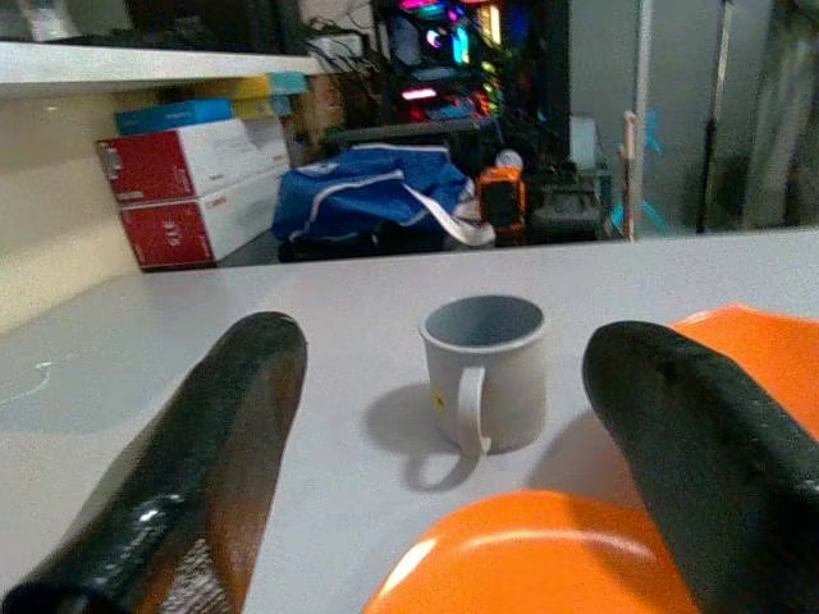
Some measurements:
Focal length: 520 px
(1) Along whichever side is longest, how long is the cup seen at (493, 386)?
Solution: Approximately 4 inches.
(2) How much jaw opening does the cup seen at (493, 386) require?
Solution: Approximately 3 inches.
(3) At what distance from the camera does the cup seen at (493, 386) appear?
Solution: Approximately 12 inches.
